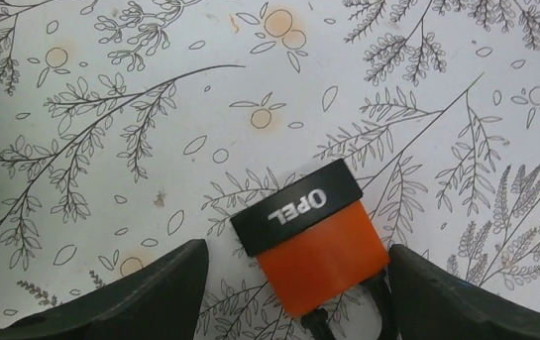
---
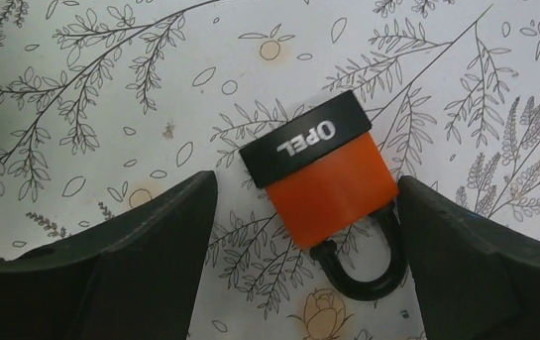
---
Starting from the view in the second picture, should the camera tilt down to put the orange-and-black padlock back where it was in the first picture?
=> No
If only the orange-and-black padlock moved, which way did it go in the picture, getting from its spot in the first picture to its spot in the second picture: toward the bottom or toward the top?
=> Toward the top
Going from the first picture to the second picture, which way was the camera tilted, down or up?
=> Down
